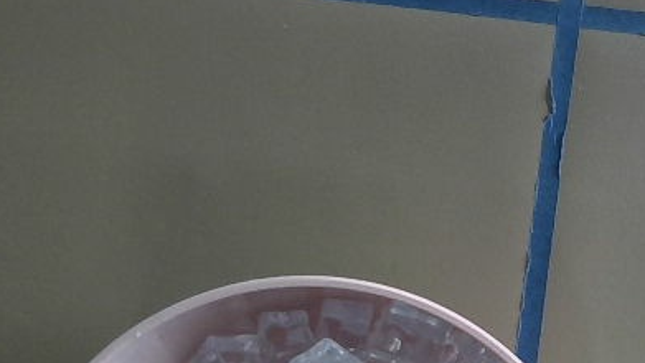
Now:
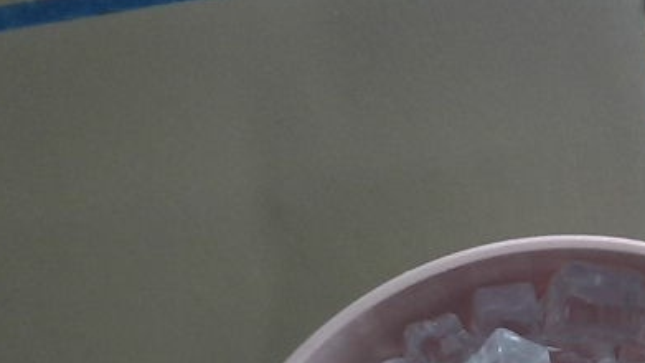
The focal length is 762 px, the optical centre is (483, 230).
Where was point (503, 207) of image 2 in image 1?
[383, 228]
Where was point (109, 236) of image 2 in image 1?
[43, 162]
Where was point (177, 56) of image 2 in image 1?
[139, 25]
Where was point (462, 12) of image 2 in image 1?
[392, 55]
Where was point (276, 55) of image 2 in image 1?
[224, 47]
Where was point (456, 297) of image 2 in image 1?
[311, 299]
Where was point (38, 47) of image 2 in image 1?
out of view
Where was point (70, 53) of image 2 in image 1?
out of view
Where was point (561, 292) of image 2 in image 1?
[387, 321]
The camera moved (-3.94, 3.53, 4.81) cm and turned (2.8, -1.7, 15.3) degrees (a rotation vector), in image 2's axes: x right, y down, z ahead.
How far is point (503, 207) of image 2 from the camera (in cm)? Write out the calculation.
Match in image 1: (383, 228)
Lens distortion: small
Corrected for the turn = (383, 228) rotated by (-2.8, 1.7, -15.3) degrees = (413, 288)
Shift in x = 413 - 503 = -90 px
Pixels from centre = 413 - 483 = -70 px
Depth = (focal length × move right - pixels from centre × move ahead) / shift = (762 × (-3.94) - (-70) × 4.81) / (-90) = (-3002.28 - (-336.7)) / (-90) = -2665.58 / (-90) = 29.6 cm
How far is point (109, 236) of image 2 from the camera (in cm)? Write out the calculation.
Match in image 1: (43, 162)
Lens distortion: small
Corrected for the turn = (43, 162) rotated by (-2.8, 1.7, -15.3) degrees = (75, 313)
Shift in y = 313 - 236 = 77 px
Pixels from centre = 313 - 230 = 83 px
Depth = (focal length × move down - pixels from centre × move ahead) / shift = (762 × 3.53 - 83 × 4.81) / 77 = (2689.86 - 399.23) / 77 = 2290.63 / 77 = 29.7 cm
